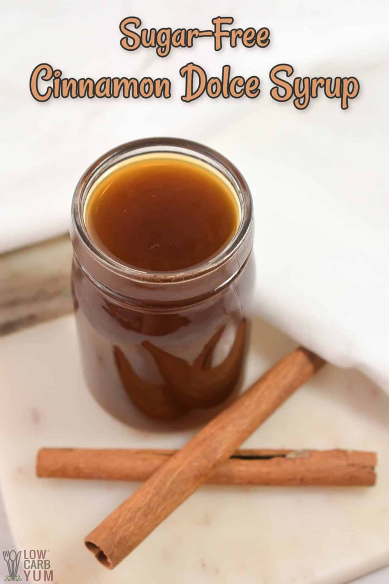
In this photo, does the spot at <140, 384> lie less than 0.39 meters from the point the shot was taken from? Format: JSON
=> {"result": true}
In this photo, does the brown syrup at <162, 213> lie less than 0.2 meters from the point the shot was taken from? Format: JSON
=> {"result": false}
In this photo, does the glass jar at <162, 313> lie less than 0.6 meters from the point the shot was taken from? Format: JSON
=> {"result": true}
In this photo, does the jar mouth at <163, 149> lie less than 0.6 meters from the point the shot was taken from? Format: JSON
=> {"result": true}
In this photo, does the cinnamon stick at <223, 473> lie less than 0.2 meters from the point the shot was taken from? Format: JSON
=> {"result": false}
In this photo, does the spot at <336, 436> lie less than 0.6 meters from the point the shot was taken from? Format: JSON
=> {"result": true}
